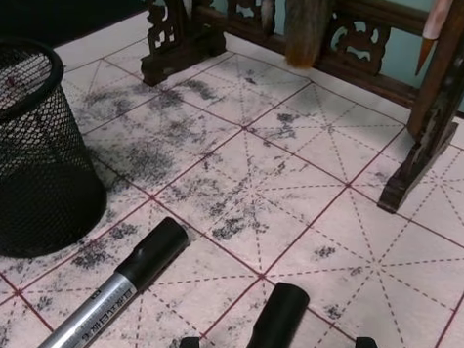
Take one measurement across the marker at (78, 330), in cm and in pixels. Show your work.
Real size ≈ 1.6 cm
Edges: (67, 319), (90, 341)
Size in pixels = √((90 - 67)² + (341 - 319)²) = 32 px
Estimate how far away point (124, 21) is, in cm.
45.4
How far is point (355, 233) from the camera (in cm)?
25.2
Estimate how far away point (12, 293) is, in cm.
21.8
